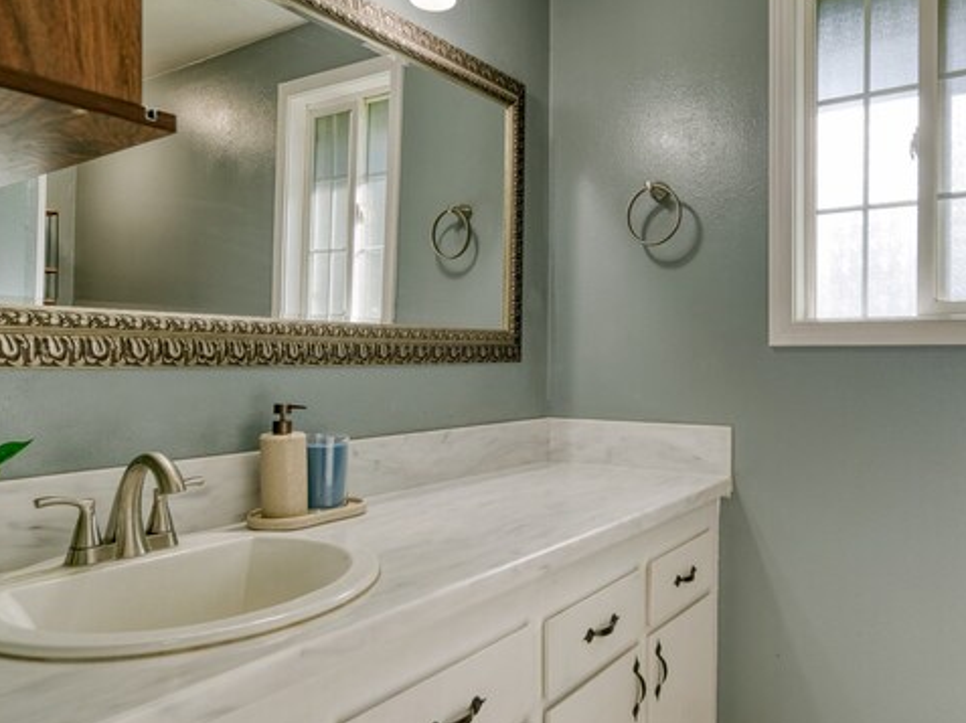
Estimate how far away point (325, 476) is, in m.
1.40
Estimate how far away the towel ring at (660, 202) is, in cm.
210.4
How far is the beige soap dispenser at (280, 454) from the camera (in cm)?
132.1
